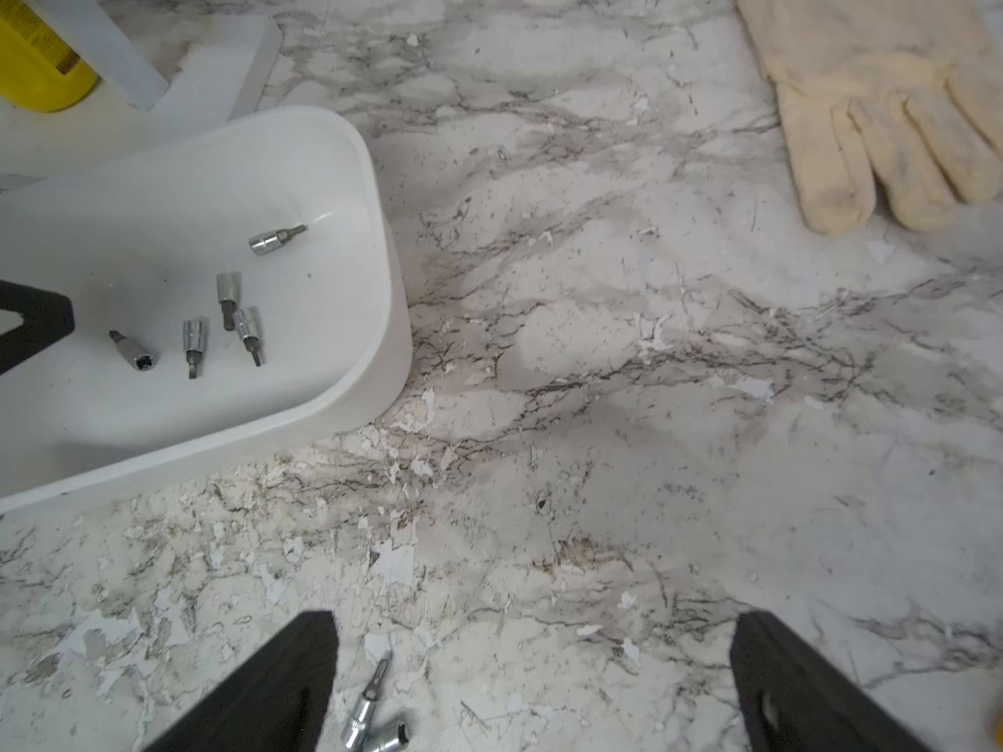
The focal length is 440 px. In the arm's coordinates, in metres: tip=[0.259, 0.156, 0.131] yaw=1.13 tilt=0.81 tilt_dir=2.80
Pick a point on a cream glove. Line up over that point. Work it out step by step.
Cream glove: pixel (901, 96)
Spot straight below the gripper: (550, 597)
Offset right in the image ≈ 0.212 m
Offset up in the image ≈ 0.255 m
Image right, in the arm's axes = (cos(yaw), sin(yaw)) = (cos(1.13), sin(1.13)) = (0.427, 0.904)
Image up, in the arm's axes = (-sin(yaw), cos(yaw)) = (-0.904, 0.427)
Move = offset right × image right + offset up × image up = 0.212 × (0.427, 0.904) + 0.255 × (-0.904, 0.427) = (-0.140, 0.301) m
Target = tip + move = (0.259, 0.156) + (-0.140, 0.301) = (0.119, 0.457) m
Length of the move = √((-0.140)² + 0.301²) = 0.332 m
Lined up before moving (within 0.02 m)? 0.332 ≥ 0.02, so no
